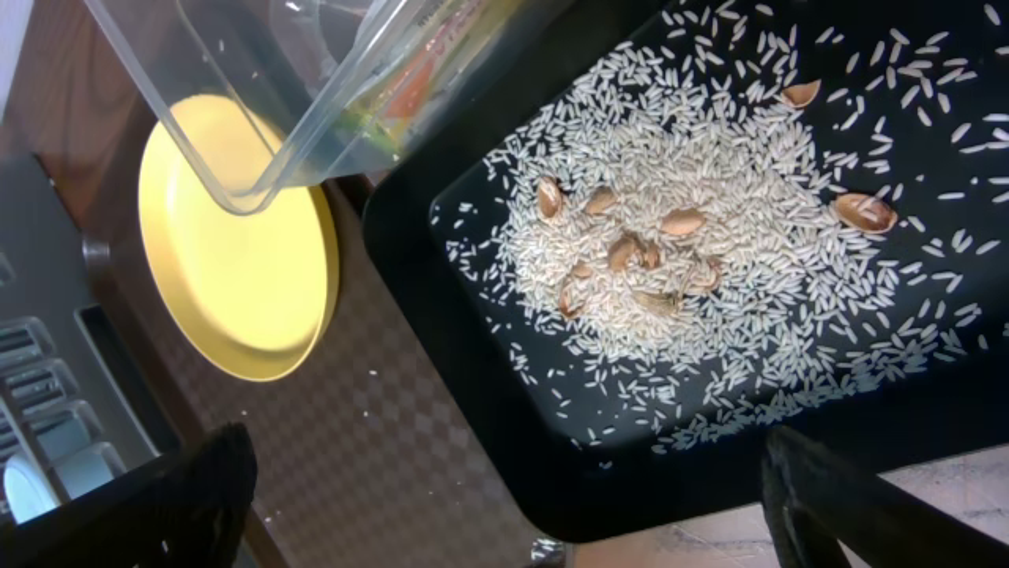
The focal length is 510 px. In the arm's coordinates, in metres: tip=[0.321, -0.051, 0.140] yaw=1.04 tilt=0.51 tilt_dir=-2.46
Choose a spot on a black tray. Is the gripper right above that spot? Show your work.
Black tray: pixel (926, 418)
Going straight down, the gripper lands at: (657, 287)
Offset right in the image ≈ 0.096 m
Offset up in the image ≈ -0.032 m
Image right, in the arm's axes = (cos(yaw), sin(yaw)) = (cos(1.04), sin(1.04)) = (0.506, 0.862)
Image up, in the arm's axes = (-sin(yaw), cos(yaw)) = (-0.862, 0.506)
Move = offset right × image right + offset up × image up = 0.096 × (0.506, 0.862) + (-0.032) × (-0.862, 0.506) = (0.076, 0.067) m
New position = tip + move = (0.321, -0.051) + (0.076, 0.067) = (0.397, 0.016) m
Distance to move = √(0.076² + 0.067²) = 0.101 m
Lined up (within 0.02 m)? 0.101 ≥ 0.02, so no
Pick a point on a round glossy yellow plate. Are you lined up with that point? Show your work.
Round glossy yellow plate: pixel (246, 269)
Going straight down, the gripper lands at: (657, 287)
Offset right in the image ≈ -0.274 m
Offset up in the image ≈ -0.024 m, after correcting for the viewing angle (in raw pixels, the point is above the landing spot)
Image right, in the arm's axes = (cos(yaw), sin(yaw)) = (cos(1.04), sin(1.04)) = (0.506, 0.862)
Image up, in the arm's axes = (-sin(yaw), cos(yaw)) = (-0.862, 0.506)
Move = offset right × image right + offset up × image up = -0.274 × (0.506, 0.862) + (-0.024) × (-0.862, 0.506) = (-0.118, -0.248) m
New position = tip + move = (0.321, -0.051) + (-0.118, -0.248) = (0.203, -0.299) m
Distance to move = √((-0.118)² + (-0.248)²) = 0.275 m
Lined up (within 0.02 m)? 0.275 ≥ 0.02, so no
